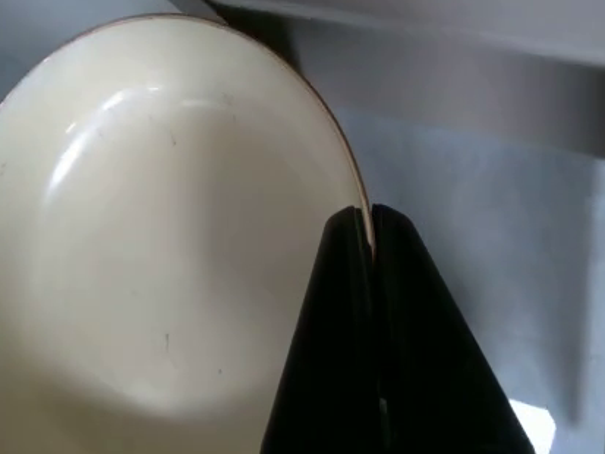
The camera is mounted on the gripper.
(1) I'd like the distance from the camera to the point at column 208, row 114.
Solution: about 0.166 m
(2) How far away does the point at column 53, row 258 sit from the point where this was shot?
Solution: about 0.178 m
(3) How far into the scene is the point at column 258, row 107, counting from the camera?
Solution: about 0.159 m
(4) is the point at column 84, row 213 further away than 0.093 m from cam
Yes or no?
Solution: yes
(5) From where this photo was taken, how far away is the point at column 224, row 144?
Solution: about 0.165 m
(6) How far away does the point at column 150, row 396 sit from the point where this was shot?
Solution: about 0.172 m
